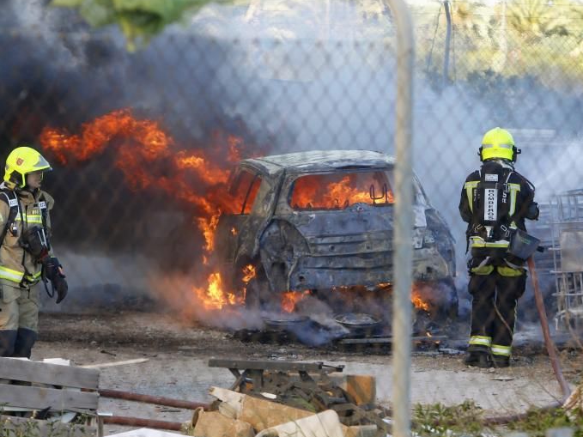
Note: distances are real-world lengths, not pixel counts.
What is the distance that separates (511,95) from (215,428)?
2443 cm

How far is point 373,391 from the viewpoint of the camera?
12.3 m

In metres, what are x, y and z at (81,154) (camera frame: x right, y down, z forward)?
(-2.68, -0.81, 28.64)

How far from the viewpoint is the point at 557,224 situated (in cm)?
1967

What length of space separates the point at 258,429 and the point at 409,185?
18.8 ft

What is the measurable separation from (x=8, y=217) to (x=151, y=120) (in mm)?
13455

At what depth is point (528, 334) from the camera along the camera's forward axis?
21409mm

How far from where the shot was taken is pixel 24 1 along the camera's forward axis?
31.5 m

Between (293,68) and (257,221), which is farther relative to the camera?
(293,68)

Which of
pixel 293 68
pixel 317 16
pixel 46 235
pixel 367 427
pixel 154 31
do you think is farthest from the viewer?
pixel 317 16

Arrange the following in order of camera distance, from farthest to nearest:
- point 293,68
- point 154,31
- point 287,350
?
point 293,68
point 287,350
point 154,31

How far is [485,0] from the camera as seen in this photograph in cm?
4387

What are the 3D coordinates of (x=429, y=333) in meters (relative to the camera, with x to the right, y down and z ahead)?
(1.26, 1.05, 20.44)

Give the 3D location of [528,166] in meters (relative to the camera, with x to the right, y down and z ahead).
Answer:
(3.14, -0.68, 29.69)

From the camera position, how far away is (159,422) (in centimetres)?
1259

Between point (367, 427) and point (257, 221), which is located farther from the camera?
point (257, 221)

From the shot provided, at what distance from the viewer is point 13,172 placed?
601 inches

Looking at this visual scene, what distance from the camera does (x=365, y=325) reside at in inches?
789

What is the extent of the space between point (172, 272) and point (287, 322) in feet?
16.1

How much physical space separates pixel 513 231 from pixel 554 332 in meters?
2.53

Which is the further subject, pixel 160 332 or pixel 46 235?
pixel 160 332

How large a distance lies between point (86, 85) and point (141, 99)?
0.77 metres

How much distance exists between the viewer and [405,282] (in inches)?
233
